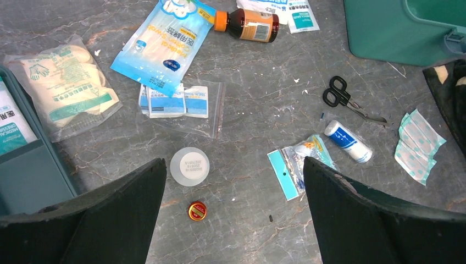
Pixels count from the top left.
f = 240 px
Which way is the teal tray near (36, 184) from the fingertips, left or right, and how far in cm? Round it. Use signs: + is right.
=> -24
Depth reading at the teal tray near (36, 184) in cm? Round it.
=> 29
